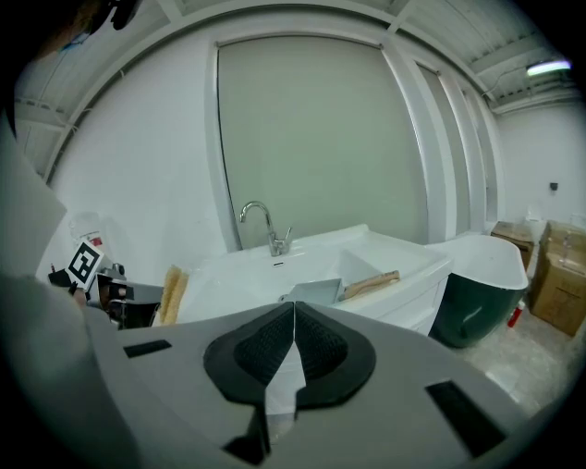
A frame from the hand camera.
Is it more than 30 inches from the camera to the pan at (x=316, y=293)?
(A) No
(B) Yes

A

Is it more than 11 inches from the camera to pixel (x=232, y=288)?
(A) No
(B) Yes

B

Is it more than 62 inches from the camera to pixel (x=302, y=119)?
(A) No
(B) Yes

A

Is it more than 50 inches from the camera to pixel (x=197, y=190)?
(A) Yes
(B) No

B

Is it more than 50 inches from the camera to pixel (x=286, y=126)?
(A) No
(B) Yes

A

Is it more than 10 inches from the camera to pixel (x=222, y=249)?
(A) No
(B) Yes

B

